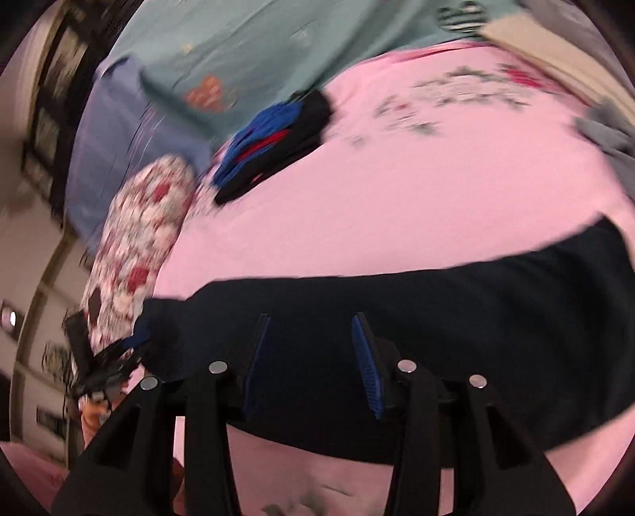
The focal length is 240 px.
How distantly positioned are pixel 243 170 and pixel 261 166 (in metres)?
0.050

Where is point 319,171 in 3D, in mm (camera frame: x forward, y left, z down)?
(363, -7, -135)

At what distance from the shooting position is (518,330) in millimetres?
105

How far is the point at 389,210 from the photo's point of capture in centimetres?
24.2

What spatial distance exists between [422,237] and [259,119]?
18.27 inches

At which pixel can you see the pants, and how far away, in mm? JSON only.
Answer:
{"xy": [476, 310], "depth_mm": 129}

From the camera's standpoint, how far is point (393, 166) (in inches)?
10.81

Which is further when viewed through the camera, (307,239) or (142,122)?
(142,122)

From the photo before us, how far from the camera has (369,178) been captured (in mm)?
288

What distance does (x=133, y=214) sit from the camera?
60.7 cm

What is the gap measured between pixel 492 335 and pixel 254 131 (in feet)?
1.707

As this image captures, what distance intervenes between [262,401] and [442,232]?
0.686 ft

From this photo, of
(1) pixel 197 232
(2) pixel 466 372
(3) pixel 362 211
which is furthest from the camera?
(1) pixel 197 232

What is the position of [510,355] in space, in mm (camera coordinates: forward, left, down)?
(101, -116, 57)

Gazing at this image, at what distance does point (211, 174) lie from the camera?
2.212ft

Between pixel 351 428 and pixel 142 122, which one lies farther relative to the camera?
pixel 142 122

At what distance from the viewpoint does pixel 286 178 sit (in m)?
0.414

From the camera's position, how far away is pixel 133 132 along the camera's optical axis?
0.636 metres
